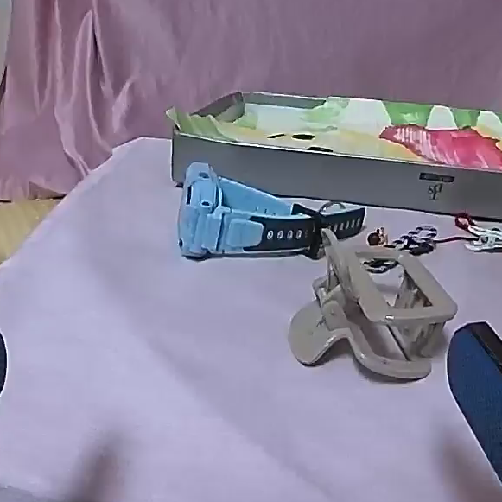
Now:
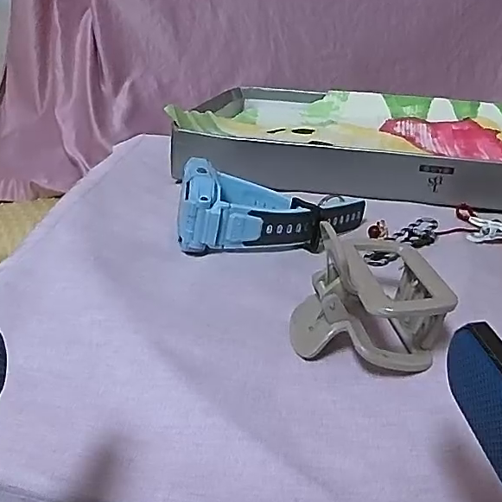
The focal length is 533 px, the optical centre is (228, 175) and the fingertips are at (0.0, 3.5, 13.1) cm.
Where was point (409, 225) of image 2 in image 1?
[409, 232]
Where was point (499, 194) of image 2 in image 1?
[498, 203]
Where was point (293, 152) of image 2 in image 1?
[293, 158]
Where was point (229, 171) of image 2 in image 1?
[230, 176]
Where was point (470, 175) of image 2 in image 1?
[469, 184]
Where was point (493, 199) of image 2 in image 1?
[492, 208]
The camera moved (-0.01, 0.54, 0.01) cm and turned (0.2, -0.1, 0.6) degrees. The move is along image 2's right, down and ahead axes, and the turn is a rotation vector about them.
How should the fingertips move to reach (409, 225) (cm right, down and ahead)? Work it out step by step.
Match in image 1: (409, 232)
Lens distortion: small
With the camera's turn undone = (409, 232) rotated by (-0.2, 0.1, -0.6) degrees = (411, 232)
Parallax in y = 232 - 225 = 7 px, too small to triangulate
Depth ~ 29.4 cm
Right of the camera ~ 10.5 cm
Down from the camera ~ 2.9 cm
Offset = (right, down, depth) - fingertips = (10.5, 2.9, 29.4) - (0.0, 3.5, 13.1) = (10.5, -0.6, 16.3) cm
Between the fingers? no
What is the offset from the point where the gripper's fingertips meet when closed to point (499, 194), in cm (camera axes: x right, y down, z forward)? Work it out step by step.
Match in image 1: (498, 203)
Lens distortion: too large to triangulate
Depth ~ 32.3 cm
Right of the camera ~ 18.1 cm
Down from the camera ~ 1.3 cm
Offset = (right, down, depth) - fingertips = (18.1, 1.3, 32.3) - (0.0, 3.5, 13.1) = (18.1, -2.2, 19.2) cm
Between the fingers? no
